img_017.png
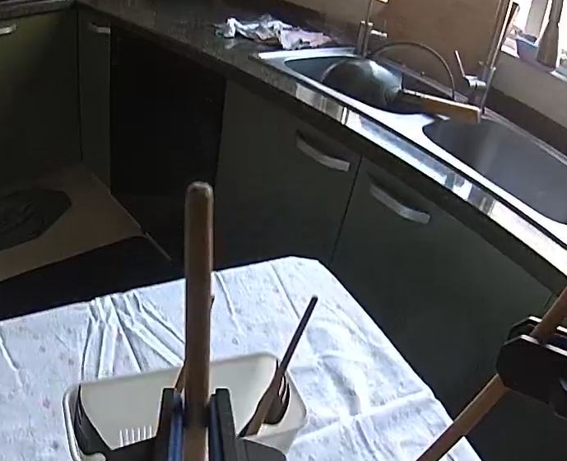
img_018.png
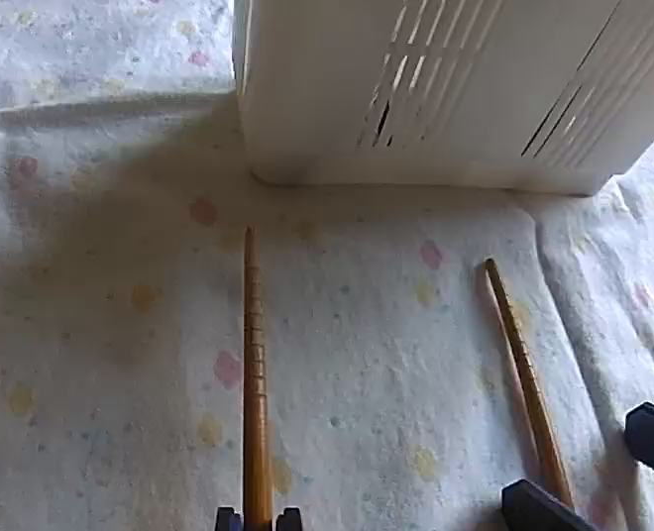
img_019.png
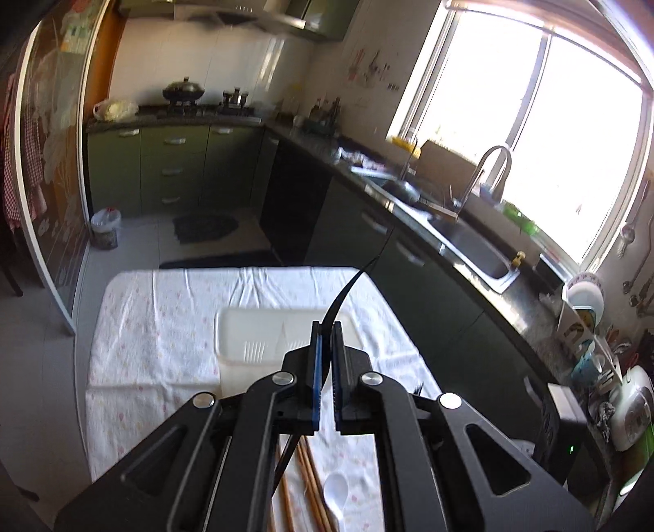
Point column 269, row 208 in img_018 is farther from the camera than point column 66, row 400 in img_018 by 4.1 centimetres.
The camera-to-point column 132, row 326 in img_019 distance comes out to 31.6 centimetres.
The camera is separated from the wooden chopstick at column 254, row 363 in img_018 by 14.4 centimetres.
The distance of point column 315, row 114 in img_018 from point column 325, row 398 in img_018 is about 7.5 centimetres.
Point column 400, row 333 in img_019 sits 50.1 centimetres from the camera.
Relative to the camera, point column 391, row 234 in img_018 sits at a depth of 18.3 centimetres.
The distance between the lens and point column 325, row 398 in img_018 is 15.4 centimetres.
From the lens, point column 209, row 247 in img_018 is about 16.9 centimetres away.
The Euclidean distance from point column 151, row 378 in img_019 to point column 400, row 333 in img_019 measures 46.5 centimetres.
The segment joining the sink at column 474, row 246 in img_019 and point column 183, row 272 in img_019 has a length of 108.9 centimetres.
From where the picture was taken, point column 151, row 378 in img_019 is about 27.0 centimetres away.
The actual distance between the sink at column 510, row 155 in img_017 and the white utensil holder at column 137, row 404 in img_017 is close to 105.2 centimetres.
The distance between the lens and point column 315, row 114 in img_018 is 16.0 centimetres.
